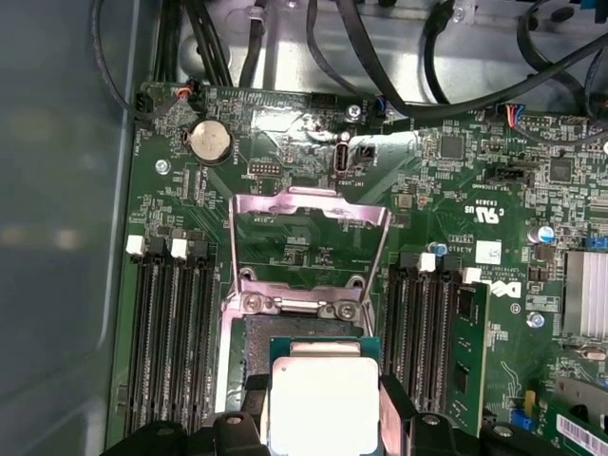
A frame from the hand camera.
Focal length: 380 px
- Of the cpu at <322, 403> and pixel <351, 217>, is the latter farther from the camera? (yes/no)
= Yes
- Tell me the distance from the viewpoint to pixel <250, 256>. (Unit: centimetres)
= 19.0
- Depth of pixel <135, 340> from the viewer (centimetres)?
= 18.4
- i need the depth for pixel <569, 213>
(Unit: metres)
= 0.193
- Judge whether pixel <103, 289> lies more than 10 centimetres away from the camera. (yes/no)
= Yes
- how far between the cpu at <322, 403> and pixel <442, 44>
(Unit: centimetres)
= 19.5
